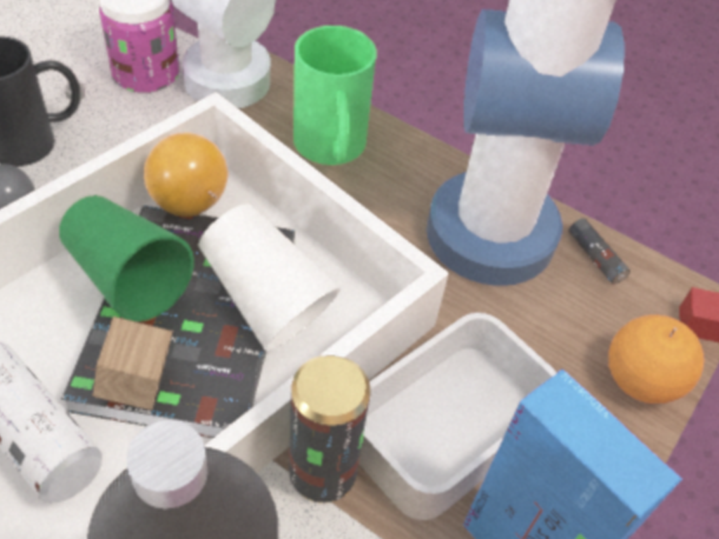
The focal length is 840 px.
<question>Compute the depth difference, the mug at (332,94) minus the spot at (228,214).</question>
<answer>11.4 centimeters</answer>
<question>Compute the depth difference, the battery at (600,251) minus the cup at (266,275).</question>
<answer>13.2 centimeters</answer>
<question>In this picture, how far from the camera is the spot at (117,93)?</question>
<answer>91.5 centimeters</answer>
